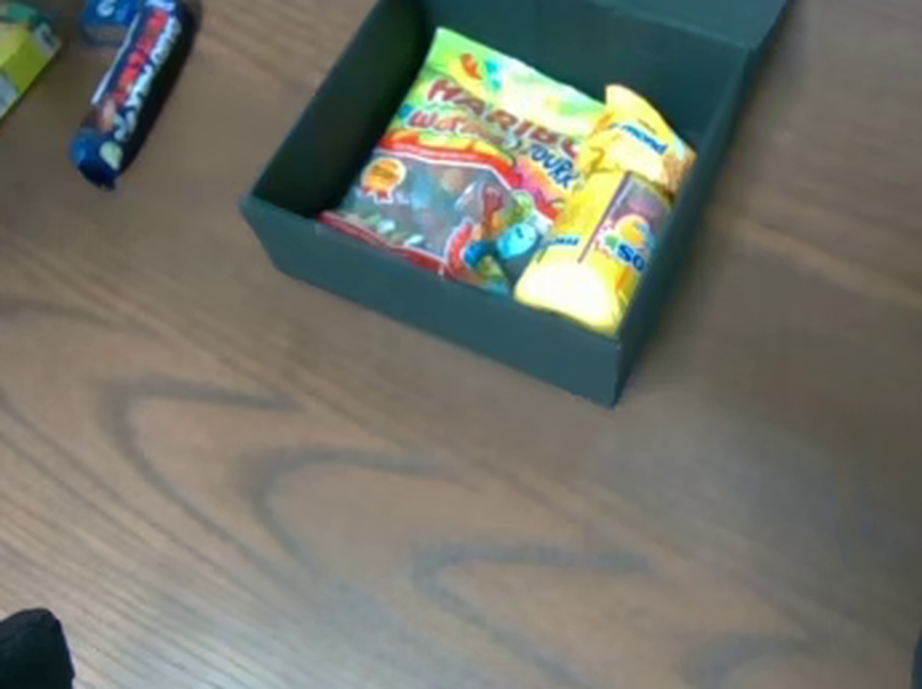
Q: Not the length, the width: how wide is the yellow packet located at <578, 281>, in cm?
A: About 4.6 cm.
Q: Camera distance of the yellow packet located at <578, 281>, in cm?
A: 40.9 cm or so.
